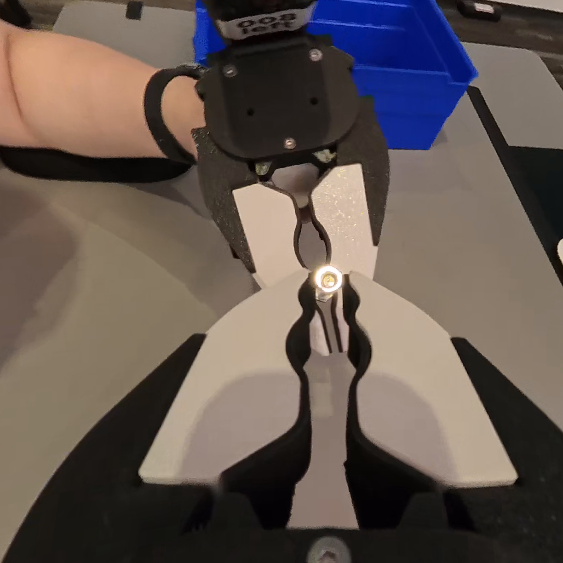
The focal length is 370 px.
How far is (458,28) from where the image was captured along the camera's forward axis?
2335 millimetres

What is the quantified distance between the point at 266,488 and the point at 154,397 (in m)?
0.030

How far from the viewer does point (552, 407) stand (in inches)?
11.26

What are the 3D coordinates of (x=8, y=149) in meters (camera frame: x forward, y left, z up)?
(0.398, 0.249, 0.121)

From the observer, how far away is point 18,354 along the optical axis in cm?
30.8

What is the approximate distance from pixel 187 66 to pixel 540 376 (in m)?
0.383

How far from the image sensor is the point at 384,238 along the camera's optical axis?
0.383 meters

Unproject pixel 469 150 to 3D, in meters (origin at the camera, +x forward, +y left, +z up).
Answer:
(0.473, -0.255, 0.172)

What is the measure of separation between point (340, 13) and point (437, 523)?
2.005ft

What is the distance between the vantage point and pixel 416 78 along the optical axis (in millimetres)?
375

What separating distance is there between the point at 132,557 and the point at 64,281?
13.14 inches

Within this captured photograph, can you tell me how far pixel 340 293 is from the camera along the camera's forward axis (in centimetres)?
17.2

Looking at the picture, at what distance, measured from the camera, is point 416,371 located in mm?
79

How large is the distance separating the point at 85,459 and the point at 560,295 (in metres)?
0.434

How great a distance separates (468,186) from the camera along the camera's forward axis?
0.435m

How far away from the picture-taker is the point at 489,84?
0.564m

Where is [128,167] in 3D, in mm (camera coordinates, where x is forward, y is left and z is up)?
(400, 145, 110)
